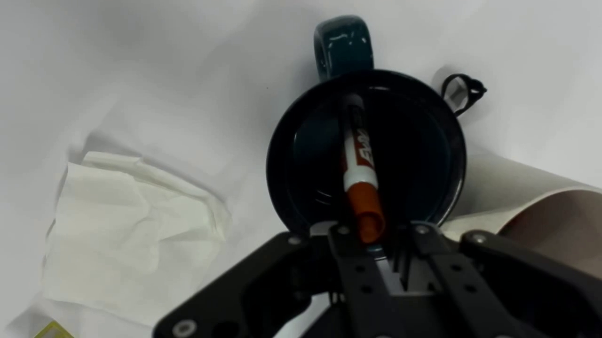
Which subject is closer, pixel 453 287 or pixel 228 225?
pixel 453 287

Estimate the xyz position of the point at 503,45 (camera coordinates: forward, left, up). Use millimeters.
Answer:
(253, -146, 92)

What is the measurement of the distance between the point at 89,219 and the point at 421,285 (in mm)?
258

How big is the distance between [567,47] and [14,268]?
1.522 feet

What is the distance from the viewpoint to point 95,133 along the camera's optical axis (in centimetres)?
25.7

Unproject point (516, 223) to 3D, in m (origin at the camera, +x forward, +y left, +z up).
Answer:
(0.270, -0.166, -0.041)

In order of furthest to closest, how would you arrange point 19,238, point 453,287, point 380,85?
1. point 19,238
2. point 380,85
3. point 453,287

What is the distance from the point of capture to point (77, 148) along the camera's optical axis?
10.20 inches

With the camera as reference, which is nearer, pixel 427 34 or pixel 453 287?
pixel 453 287

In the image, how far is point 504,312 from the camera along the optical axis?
0.255 feet

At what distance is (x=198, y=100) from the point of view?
253 millimetres

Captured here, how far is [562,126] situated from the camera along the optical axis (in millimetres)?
271

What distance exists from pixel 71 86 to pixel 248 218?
0.161 metres

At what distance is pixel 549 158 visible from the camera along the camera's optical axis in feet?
0.909

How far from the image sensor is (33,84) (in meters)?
0.247

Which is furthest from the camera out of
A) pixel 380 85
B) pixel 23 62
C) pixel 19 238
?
pixel 19 238

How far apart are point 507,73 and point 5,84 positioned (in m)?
0.365

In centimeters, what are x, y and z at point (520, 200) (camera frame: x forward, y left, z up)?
(18.1, -11.4, -1.5)

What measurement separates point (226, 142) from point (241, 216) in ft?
0.201

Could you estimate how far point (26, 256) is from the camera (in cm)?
27.9

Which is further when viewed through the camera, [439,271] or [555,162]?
[555,162]

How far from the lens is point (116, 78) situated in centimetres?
24.7

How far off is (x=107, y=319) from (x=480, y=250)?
0.309 m
